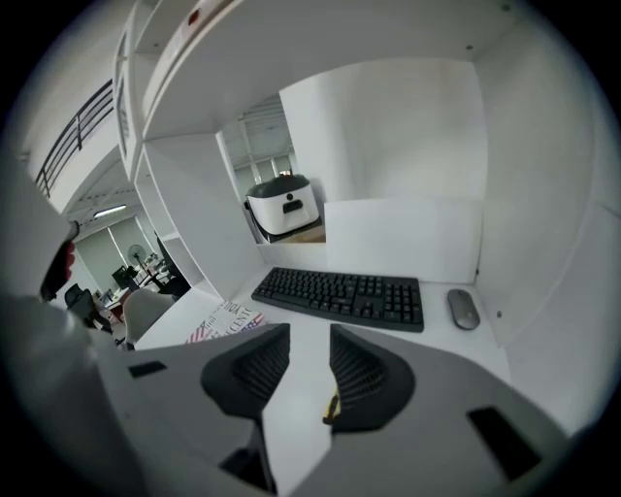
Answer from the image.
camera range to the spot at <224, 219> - 41.4 cm
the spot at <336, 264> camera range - 40.8 cm
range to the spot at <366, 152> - 58.1 cm
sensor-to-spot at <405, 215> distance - 30.0 cm
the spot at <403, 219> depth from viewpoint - 30.4 cm
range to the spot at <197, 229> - 33.7 cm
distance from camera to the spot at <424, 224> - 28.4 cm
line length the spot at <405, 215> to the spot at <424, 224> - 5.0 cm
